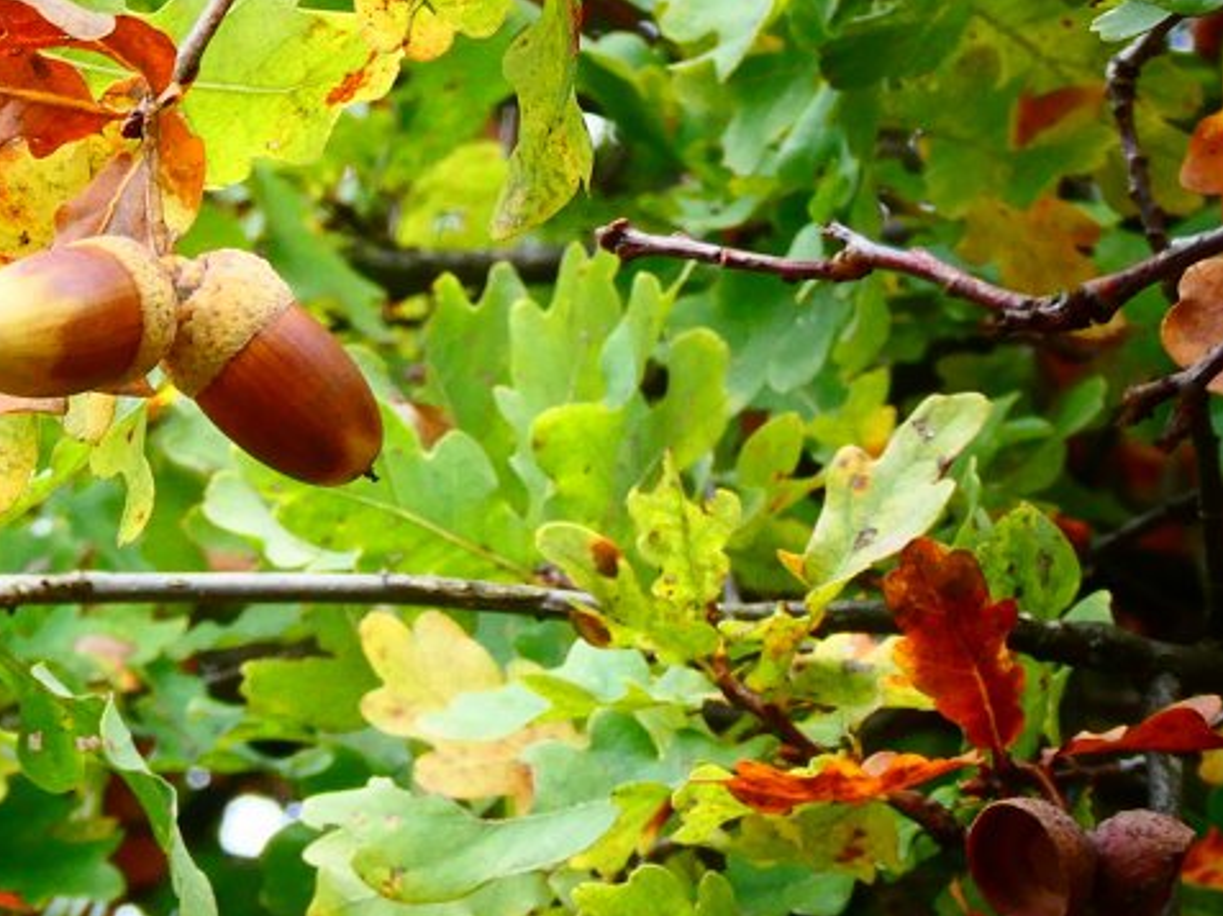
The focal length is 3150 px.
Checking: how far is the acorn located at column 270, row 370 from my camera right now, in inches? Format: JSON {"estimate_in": 13.5}
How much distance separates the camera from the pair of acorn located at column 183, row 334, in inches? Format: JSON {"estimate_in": 13.3}
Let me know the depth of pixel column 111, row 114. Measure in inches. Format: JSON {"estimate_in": 13.6}
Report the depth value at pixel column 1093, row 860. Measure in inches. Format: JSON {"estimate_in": 15.2}
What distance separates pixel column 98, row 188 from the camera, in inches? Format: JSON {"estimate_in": 13.5}
